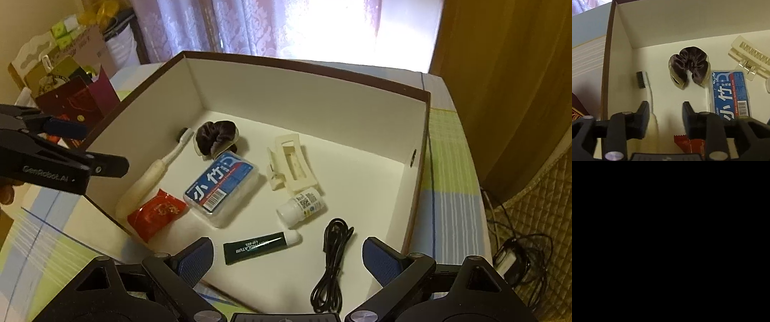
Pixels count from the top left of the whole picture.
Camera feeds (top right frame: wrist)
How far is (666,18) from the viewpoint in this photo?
0.263 metres

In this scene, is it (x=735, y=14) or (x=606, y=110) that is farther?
(x=735, y=14)

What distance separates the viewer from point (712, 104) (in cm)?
22.9

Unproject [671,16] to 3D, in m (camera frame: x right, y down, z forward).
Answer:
(0.000, -0.097, 0.261)

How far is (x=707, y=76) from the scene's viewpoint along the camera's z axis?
254 mm

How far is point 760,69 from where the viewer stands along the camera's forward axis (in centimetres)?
26.1

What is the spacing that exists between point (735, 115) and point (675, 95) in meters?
0.095

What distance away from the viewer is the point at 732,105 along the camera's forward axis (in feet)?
0.734

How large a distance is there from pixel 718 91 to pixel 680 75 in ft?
0.189

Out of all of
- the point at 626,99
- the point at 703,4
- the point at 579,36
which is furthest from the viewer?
the point at 579,36

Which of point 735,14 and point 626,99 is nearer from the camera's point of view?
point 626,99

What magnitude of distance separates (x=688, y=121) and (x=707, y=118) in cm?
1.3

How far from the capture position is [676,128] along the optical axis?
0.245 metres

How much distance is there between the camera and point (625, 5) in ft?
0.745

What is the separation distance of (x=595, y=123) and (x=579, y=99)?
0.214 metres

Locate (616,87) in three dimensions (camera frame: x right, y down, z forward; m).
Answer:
(-0.058, 0.008, 0.186)

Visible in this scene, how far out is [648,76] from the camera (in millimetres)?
289
